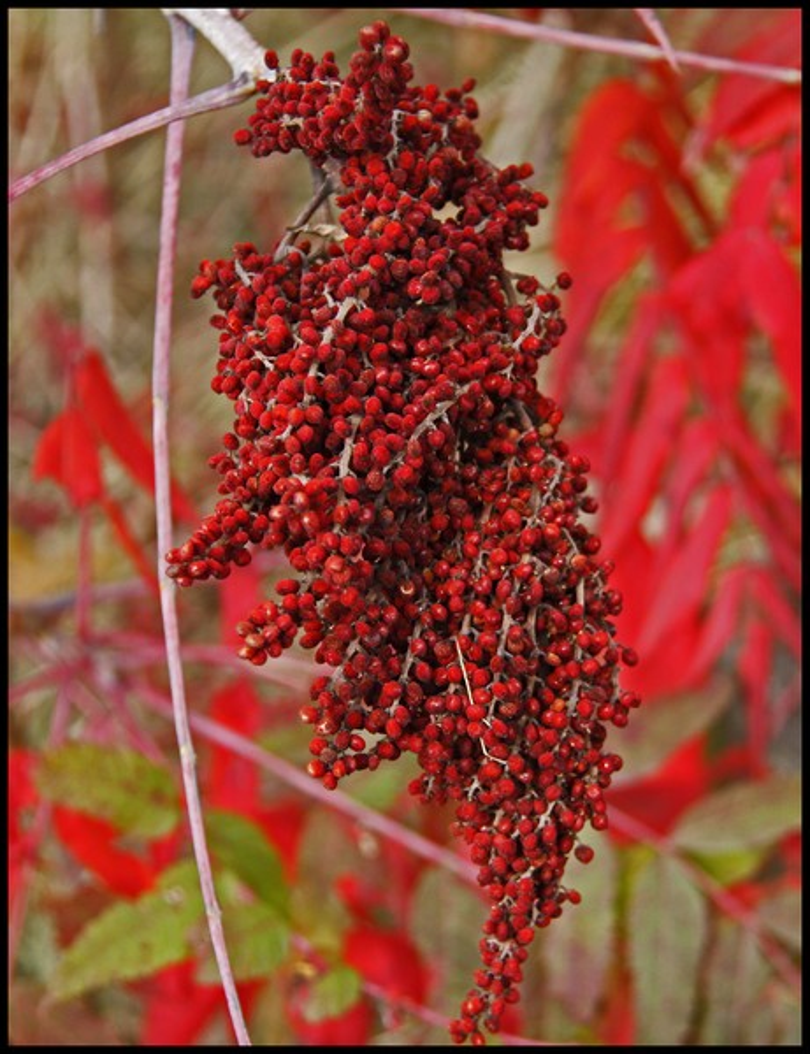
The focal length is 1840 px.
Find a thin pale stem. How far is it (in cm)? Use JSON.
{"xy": [167, 515], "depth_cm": 32.9}
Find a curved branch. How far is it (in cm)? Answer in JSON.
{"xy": [594, 43], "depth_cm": 37.7}
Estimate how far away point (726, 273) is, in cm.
46.8
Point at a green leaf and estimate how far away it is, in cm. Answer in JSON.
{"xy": [665, 949], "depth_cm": 45.0}
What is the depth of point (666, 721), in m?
0.52
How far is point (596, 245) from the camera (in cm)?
50.8
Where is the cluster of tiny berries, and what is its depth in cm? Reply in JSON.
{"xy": [420, 487], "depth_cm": 31.4}
